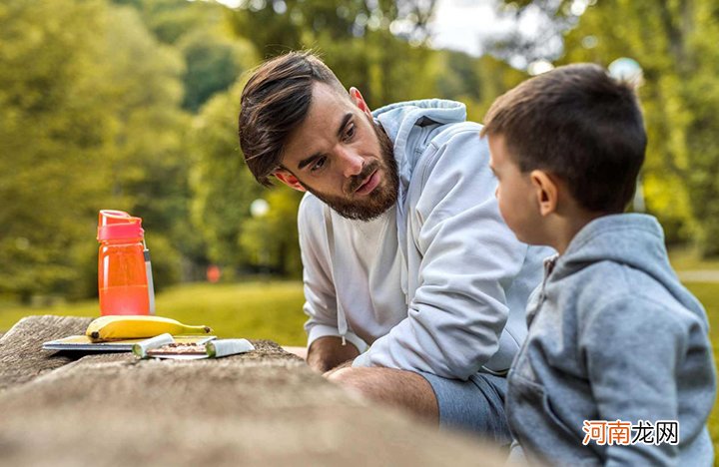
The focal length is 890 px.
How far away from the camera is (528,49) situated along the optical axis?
51.1 ft

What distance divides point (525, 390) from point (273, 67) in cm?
145

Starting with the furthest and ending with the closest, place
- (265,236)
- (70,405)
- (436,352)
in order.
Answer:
(265,236) > (436,352) > (70,405)

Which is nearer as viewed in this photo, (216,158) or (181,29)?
(216,158)

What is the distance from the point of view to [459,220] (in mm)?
2305

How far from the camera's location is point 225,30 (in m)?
15.6

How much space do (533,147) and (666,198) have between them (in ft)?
79.5

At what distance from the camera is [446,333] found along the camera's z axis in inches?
85.0

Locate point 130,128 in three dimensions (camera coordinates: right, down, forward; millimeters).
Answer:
(-8452, -3885, 32812)

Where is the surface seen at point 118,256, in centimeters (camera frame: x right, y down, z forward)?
(-71, 7, 260)

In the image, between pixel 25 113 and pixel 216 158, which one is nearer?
pixel 25 113

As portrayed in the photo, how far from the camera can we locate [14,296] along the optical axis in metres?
23.3

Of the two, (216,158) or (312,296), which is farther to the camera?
(216,158)

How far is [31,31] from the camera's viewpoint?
16.2 meters

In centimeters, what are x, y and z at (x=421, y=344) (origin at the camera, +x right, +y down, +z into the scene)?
(15, 27, 219)

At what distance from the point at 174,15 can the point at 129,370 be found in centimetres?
4620

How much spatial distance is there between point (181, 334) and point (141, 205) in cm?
3352

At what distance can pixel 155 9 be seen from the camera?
1822 inches

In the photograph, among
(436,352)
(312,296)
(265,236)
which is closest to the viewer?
(436,352)

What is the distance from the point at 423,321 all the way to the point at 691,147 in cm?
1579

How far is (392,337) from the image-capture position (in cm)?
224

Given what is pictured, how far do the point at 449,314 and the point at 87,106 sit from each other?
678 inches

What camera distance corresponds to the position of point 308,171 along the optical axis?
269cm
